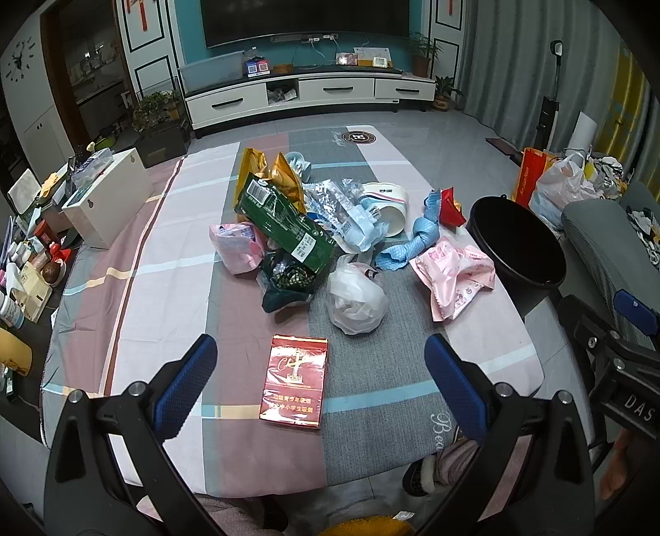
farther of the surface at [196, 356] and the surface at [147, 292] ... The surface at [147, 292]
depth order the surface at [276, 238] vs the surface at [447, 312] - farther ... The surface at [276, 238]
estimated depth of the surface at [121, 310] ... 286 millimetres
